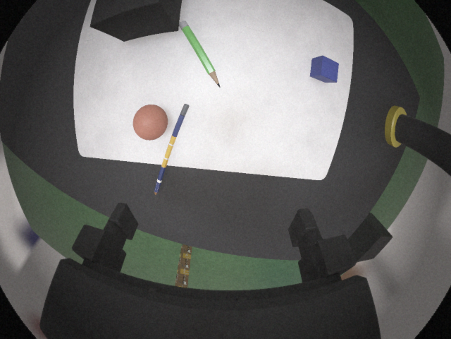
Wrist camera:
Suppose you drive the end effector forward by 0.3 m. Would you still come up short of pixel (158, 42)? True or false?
false
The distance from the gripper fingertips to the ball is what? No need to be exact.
0.12 m
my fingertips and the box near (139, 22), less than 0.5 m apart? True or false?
true
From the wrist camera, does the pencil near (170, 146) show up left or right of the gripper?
left
